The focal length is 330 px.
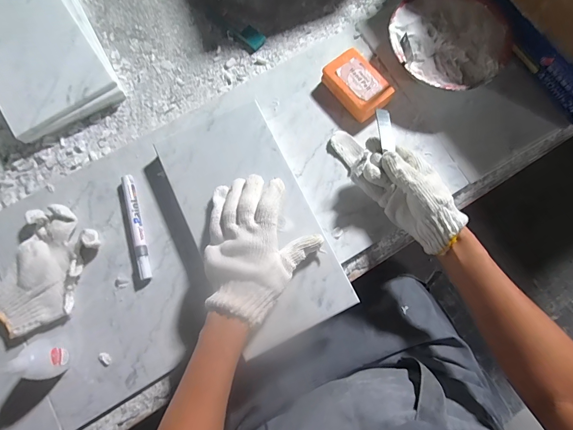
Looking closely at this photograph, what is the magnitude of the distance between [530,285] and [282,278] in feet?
4.214

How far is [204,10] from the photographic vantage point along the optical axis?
549 millimetres

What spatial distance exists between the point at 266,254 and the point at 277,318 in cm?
9.0

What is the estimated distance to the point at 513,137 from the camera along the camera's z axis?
47.7 cm

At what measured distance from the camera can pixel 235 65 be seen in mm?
523

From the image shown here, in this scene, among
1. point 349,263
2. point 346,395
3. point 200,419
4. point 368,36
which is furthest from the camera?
point 368,36

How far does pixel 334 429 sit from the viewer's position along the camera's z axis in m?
0.356

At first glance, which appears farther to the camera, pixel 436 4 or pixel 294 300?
pixel 436 4

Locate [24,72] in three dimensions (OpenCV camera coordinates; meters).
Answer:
(-0.374, -0.204, 0.492)

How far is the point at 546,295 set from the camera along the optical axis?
1197mm

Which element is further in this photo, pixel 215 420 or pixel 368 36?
pixel 368 36

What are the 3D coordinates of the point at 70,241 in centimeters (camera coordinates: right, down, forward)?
(-28.6, 3.5, 45.4)

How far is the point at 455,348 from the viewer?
17.97 inches

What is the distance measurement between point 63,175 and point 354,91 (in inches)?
17.06

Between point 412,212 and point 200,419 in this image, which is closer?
point 200,419

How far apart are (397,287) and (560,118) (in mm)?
352

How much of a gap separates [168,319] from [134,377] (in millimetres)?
78

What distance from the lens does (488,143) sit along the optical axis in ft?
1.562

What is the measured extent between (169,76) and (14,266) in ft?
1.113

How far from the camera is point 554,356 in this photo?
31.6cm

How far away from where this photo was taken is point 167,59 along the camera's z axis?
1.745 ft

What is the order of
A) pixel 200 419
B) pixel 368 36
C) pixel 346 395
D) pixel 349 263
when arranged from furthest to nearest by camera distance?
pixel 368 36
pixel 349 263
pixel 346 395
pixel 200 419

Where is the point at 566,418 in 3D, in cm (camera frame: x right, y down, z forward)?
(25.3, 18.3, 28.8)
